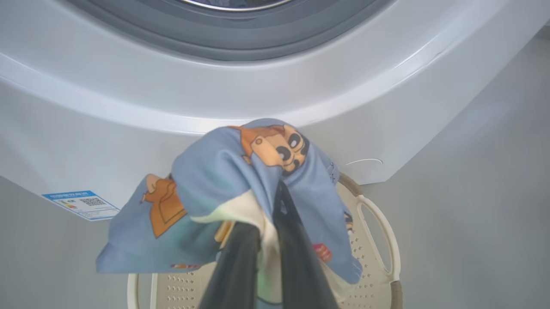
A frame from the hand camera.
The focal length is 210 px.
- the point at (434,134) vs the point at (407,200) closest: point at (434,134)
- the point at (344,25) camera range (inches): 6
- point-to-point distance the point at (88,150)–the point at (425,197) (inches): 22
